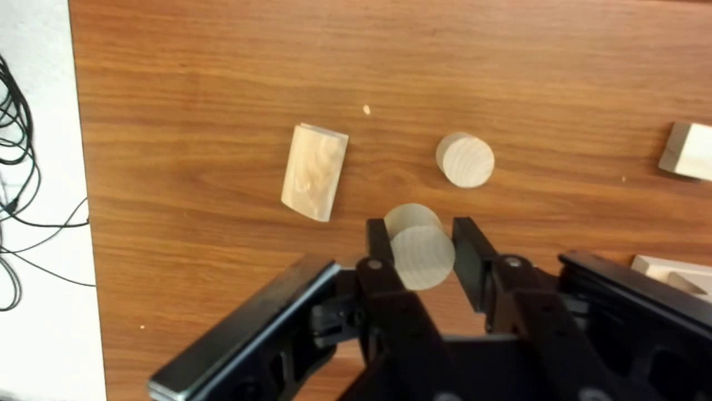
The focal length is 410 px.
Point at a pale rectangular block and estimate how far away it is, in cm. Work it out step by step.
Pixel: (317, 152)
Edges: (302, 214), (323, 128)
Size in the image = √((323 - 302)² + (214 - 128)²) = 89 px
Physical size ≈ 5.2 cm
Distance from the camera = focal length × physical size / size in the image = 410 × 5.2 / 89 = 24.0 cm
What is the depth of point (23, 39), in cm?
94.9
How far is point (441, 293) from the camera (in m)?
0.29
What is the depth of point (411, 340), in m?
0.08
